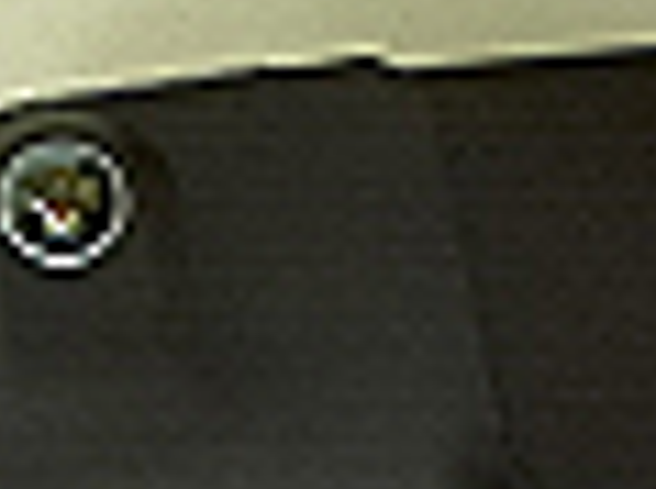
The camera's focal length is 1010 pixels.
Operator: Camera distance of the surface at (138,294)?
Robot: 43.1 cm
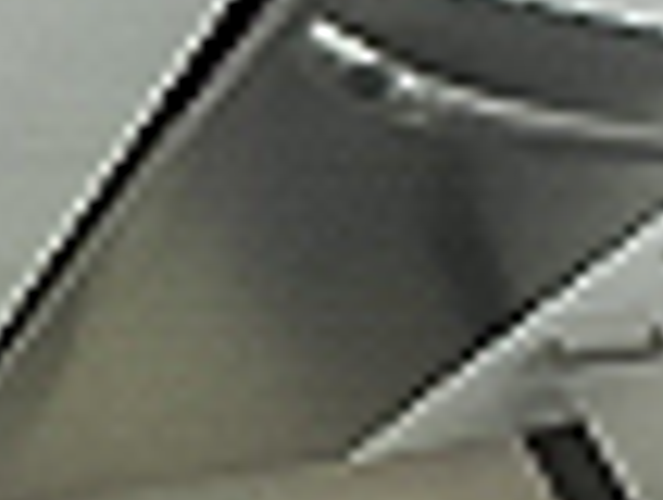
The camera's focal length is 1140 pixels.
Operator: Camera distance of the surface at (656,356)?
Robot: 155.3 cm
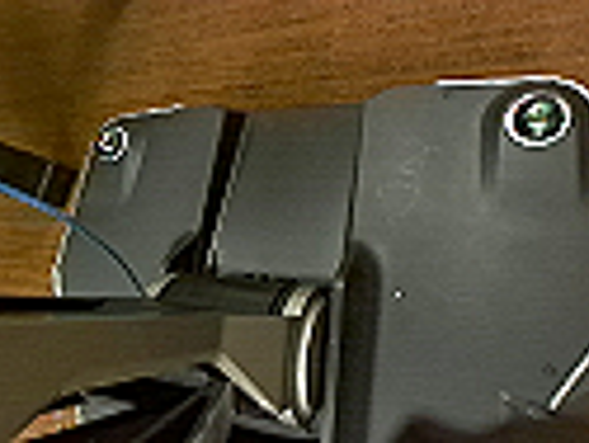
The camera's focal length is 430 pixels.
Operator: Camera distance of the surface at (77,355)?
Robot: 17.7 cm
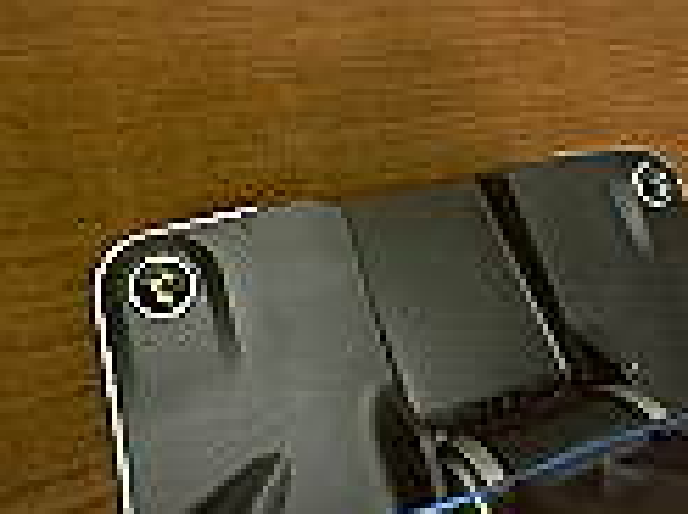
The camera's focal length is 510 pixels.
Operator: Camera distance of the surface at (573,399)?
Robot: 42.8 cm
